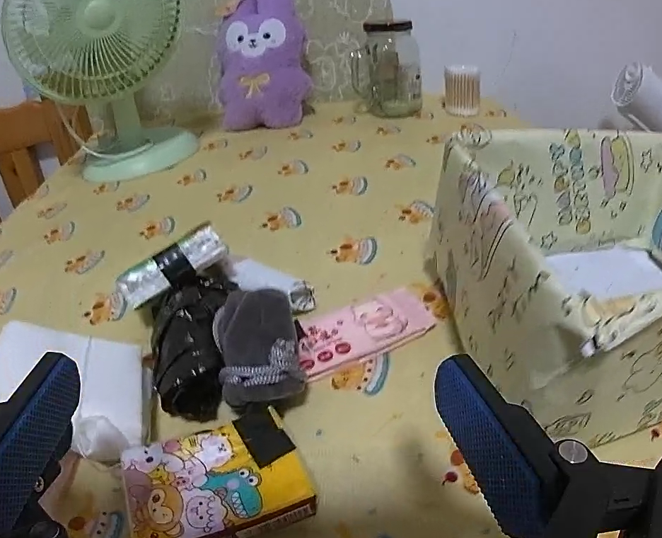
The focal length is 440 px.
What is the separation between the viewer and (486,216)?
0.180 metres

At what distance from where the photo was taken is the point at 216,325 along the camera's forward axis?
0.750ft

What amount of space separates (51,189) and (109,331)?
362 millimetres

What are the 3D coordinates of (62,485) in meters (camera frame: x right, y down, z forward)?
(-0.129, 0.114, 0.171)

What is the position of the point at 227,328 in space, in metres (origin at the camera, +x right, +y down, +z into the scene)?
(-0.049, 0.029, 0.204)

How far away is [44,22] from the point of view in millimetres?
337

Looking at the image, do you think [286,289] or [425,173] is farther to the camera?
[425,173]

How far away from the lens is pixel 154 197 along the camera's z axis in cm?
45.1

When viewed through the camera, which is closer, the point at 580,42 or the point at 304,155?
the point at 304,155

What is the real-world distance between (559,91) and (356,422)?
2.596ft

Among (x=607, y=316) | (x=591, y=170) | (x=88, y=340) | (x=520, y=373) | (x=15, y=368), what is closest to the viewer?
(x=607, y=316)

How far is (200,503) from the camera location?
149 mm

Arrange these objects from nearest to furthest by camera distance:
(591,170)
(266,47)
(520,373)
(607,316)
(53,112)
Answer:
(607,316)
(520,373)
(591,170)
(266,47)
(53,112)

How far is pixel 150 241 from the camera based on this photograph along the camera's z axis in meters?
0.372

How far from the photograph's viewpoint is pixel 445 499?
171mm

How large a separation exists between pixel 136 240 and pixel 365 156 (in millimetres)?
274

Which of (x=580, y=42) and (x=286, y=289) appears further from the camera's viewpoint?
(x=580, y=42)

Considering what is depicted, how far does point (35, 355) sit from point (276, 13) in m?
0.585

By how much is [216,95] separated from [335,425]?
0.643 m

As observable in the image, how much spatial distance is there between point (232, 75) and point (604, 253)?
0.537 m

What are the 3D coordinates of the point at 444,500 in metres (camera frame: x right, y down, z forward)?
(0.054, 0.102, 0.170)

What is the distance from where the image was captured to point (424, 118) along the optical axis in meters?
0.614

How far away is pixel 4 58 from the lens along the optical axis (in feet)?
1.917
